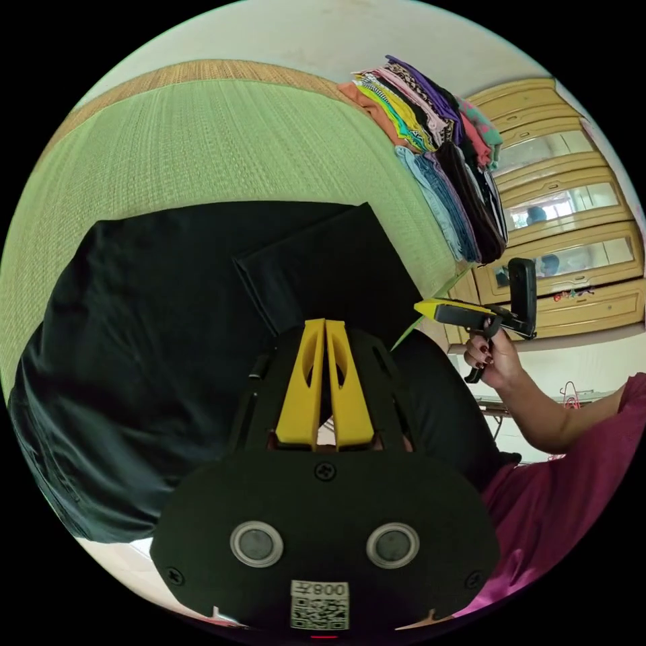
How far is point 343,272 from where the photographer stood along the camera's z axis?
354 mm

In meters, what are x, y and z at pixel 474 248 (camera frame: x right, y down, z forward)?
(0.711, -0.384, 0.681)

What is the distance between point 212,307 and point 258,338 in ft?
0.26

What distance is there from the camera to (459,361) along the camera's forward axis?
2231 millimetres

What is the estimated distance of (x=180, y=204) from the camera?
0.22m

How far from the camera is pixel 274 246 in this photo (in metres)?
0.29

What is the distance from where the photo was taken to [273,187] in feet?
1.01

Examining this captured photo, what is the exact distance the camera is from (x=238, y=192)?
272mm

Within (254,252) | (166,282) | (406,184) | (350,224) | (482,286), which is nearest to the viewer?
(166,282)

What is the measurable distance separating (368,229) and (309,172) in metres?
0.20

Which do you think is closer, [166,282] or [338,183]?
[166,282]

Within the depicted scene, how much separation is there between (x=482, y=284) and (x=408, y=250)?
1939mm

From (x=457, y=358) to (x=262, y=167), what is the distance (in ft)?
9.35

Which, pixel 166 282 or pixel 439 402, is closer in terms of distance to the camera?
pixel 166 282

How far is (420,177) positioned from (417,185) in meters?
0.05

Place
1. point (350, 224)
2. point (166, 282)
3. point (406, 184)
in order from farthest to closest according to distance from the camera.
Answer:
point (406, 184)
point (350, 224)
point (166, 282)

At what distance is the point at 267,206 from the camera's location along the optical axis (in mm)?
292

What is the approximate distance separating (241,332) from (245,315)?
0.03m

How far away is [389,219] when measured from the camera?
491 millimetres

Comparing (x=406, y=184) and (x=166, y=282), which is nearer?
(x=166, y=282)

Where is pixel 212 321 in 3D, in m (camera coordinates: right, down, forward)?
(-0.155, -0.012, 0.234)

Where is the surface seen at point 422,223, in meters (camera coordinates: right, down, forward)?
(0.381, -0.414, 0.616)

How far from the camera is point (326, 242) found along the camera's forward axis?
342mm
